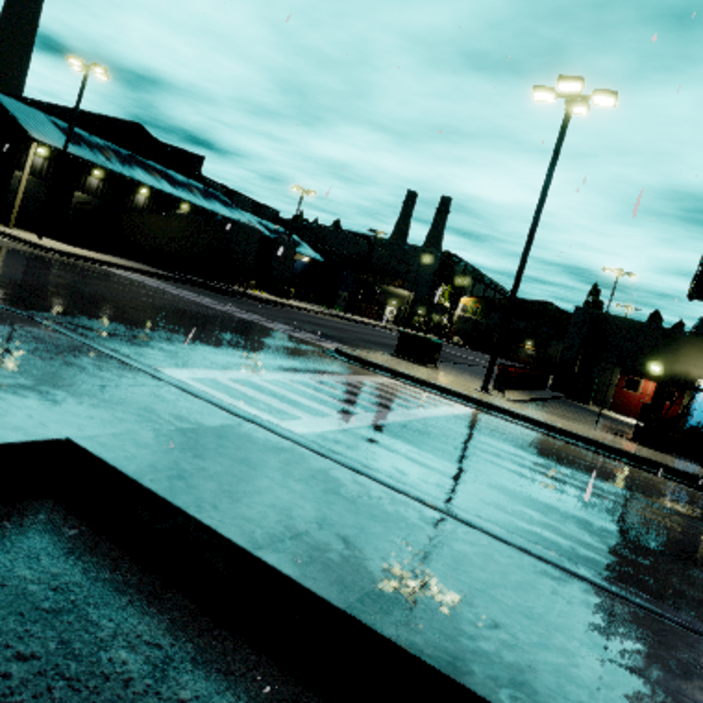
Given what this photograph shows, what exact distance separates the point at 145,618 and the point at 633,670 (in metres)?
2.94

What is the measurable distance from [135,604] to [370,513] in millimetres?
2129

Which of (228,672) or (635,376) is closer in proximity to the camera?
(228,672)

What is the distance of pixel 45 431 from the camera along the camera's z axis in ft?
14.5

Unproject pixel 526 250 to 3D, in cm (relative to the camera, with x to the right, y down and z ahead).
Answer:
(545, -330, 1954)

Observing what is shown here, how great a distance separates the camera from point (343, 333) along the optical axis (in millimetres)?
33134

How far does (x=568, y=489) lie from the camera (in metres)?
10.3

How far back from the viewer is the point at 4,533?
378 centimetres

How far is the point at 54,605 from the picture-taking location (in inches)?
130

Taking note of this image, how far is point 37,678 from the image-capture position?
279 centimetres

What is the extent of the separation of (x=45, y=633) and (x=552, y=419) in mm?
16930

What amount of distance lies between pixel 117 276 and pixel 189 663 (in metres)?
24.1

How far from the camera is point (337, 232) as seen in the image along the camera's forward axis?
253 ft

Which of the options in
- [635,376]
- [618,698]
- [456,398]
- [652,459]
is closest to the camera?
[618,698]

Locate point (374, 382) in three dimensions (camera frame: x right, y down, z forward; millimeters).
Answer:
(517, 757, 16216)

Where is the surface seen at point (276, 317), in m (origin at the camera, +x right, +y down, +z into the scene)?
(-3.97, -1.82, 30.07)

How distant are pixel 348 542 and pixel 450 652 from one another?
1.12m

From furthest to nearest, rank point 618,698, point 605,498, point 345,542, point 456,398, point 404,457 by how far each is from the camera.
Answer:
point 456,398 → point 605,498 → point 404,457 → point 345,542 → point 618,698

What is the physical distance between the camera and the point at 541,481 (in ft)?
33.4

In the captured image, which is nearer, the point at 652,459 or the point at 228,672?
the point at 228,672

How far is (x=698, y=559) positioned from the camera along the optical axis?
851 centimetres

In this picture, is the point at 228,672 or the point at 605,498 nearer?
the point at 228,672

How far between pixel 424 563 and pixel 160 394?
357 cm
